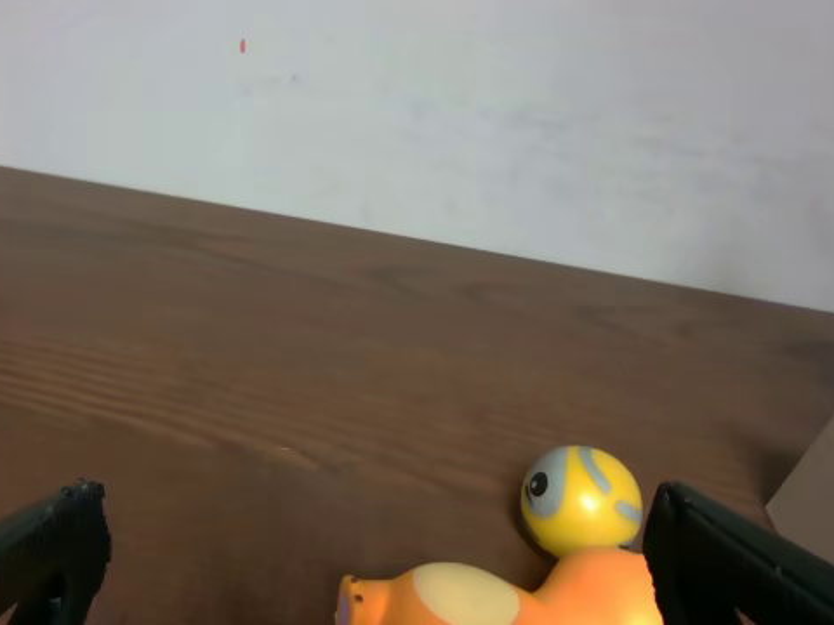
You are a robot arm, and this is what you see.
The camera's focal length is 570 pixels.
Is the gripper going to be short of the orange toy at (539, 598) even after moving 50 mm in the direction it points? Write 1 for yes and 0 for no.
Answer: 1
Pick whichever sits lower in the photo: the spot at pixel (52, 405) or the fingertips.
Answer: the fingertips
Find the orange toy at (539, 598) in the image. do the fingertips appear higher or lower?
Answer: higher
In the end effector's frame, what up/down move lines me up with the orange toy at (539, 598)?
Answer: down by 128 mm
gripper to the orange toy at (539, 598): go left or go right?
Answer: right
